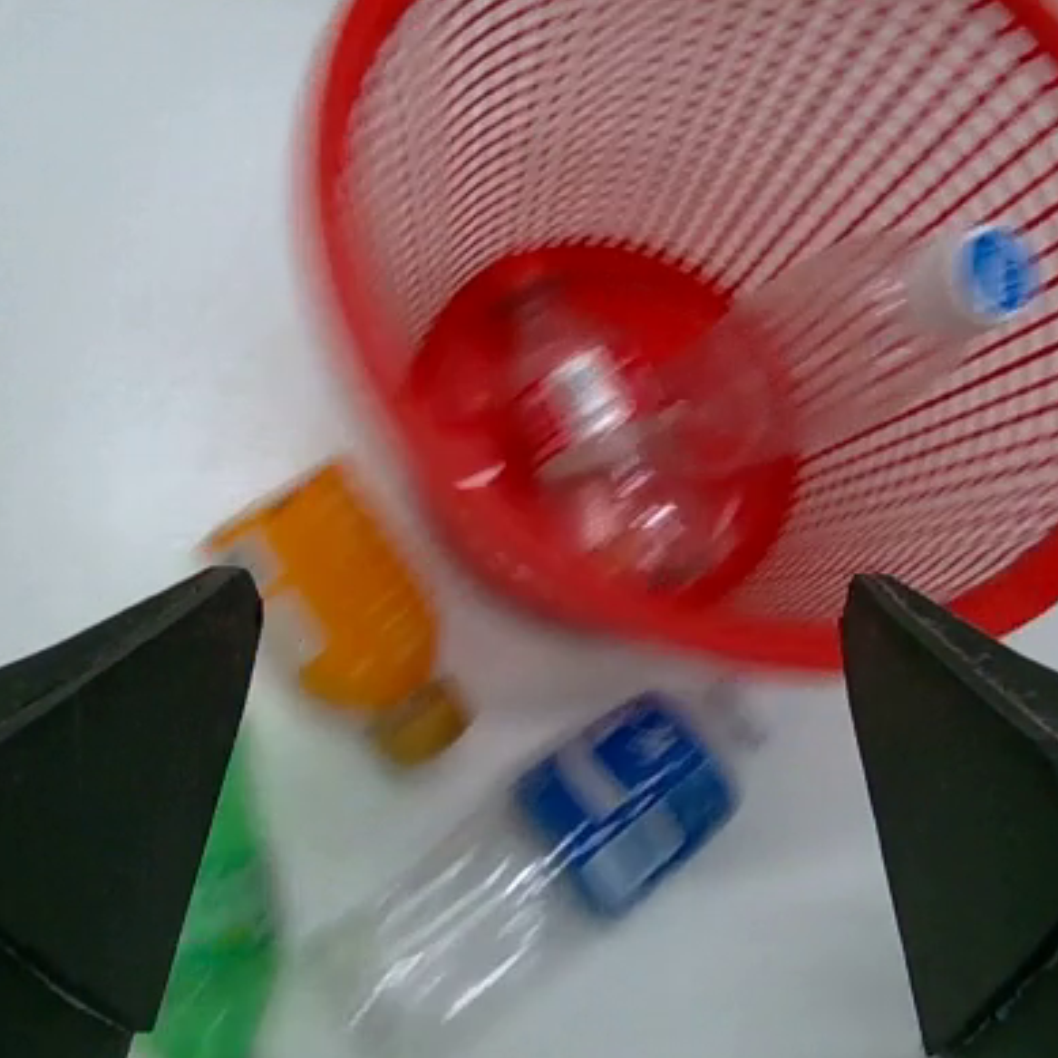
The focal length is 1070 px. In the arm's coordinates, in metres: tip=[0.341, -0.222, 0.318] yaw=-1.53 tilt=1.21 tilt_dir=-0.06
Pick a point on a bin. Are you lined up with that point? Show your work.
Bin: at (632, 85)
Where the gripper would land if lowered straight down: (382, 732)
Offset right in the picture ≈ 0.077 m
Offset up in the picture ≈ 0.251 m
Picture right, in the arm's axes = (cos(yaw), sin(yaw)) = (cos(-1.53), sin(-1.53)) = (0.041, -0.999)
Picture up, in the arm's axes = (-sin(yaw), cos(yaw)) = (0.999, 0.041)
Move = offset right × picture right + offset up × picture up = 0.077 × (0.041, -0.999) + 0.251 × (0.999, 0.041) = (0.254, -0.067) m
New position = tip + move = (0.341, -0.222) + (0.254, -0.067) = (0.595, -0.289) m
Length of the move = √(0.254² + (-0.067)²) = 0.263 m
Lined up (within 0.02 m)? 0.263 ≥ 0.02, so no
